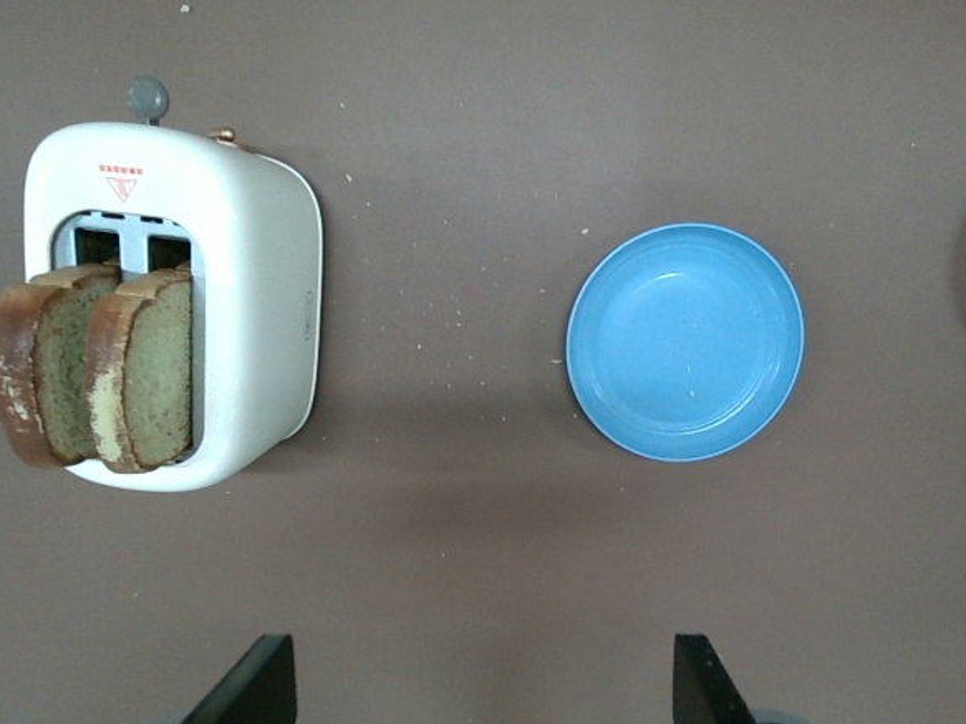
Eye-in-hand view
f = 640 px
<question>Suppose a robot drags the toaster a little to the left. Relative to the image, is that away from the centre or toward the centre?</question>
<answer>Away from the centre.</answer>
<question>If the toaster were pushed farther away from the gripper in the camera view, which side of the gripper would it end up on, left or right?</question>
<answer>Left.</answer>
